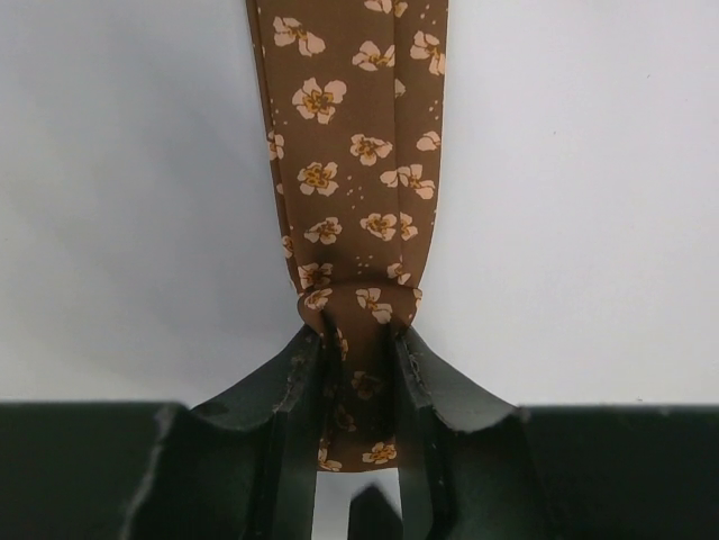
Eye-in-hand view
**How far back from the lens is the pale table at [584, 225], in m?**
0.140 m

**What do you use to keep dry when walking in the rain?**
An umbrella or raincoat

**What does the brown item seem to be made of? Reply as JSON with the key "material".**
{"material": "fabric"}

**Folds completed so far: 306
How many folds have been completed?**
306 folds

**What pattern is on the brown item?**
Pale flowers and small dots

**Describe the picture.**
Dark gripper fingers are at the end of a folded brown floral cloth lying on a pale, plain surface.

